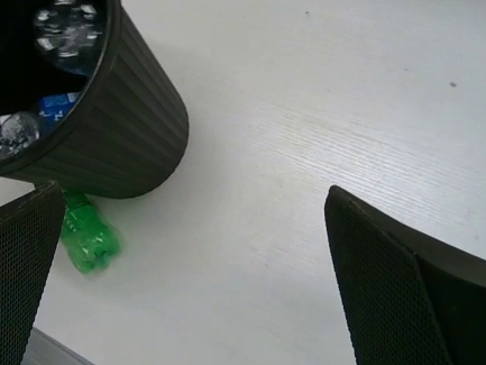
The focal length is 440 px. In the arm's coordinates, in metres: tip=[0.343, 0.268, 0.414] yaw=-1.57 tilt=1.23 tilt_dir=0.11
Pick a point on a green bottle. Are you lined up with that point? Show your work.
Green bottle: pixel (88, 233)
Where the gripper would land if lowered straight down: (301, 266)
Error right in the picture ≈ -0.254 m
Error up in the picture ≈ 0.038 m
Picture right, in the arm's axes = (cos(yaw), sin(yaw)) = (cos(-1.57), sin(-1.57)) = (0.001, -1.000)
Picture up, in the arm's axes = (-sin(yaw), cos(yaw)) = (1.000, 0.001)
Move = error right × picture right + error up × picture up = -0.254 × (0.001, -1.000) + 0.038 × (1.000, 0.001) = (0.038, 0.254) m
Target = tip + move = (0.343, 0.268) + (0.038, 0.254) = (0.381, 0.522) m
Distance to move = √(0.038² + 0.254²) = 0.257 m
Lined up (within 0.02 m)? 0.257 ≥ 0.02, so no
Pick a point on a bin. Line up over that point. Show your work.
Bin: pixel (128, 127)
Where the gripper would land if lowered straight down: (301, 266)
Error right in the picture ≈ -0.141 m
Error up in the picture ≈ 0.119 m
Picture right, in the arm's axes = (cos(yaw), sin(yaw)) = (cos(-1.57), sin(-1.57)) = (0.001, -1.000)
Picture up, in the arm's axes = (-sin(yaw), cos(yaw)) = (1.000, 0.001)
Move = error right × picture right + error up × picture up = -0.141 × (0.001, -1.000) + 0.119 × (1.000, 0.001) = (0.119, 0.141) m
Target = tip + move = (0.343, 0.268) + (0.119, 0.141) = (0.462, 0.409) m
Distance to move = √(0.119² + 0.141²) = 0.185 m
Lined up before moving (within 0.02 m)? 0.185 ≥ 0.02, so no
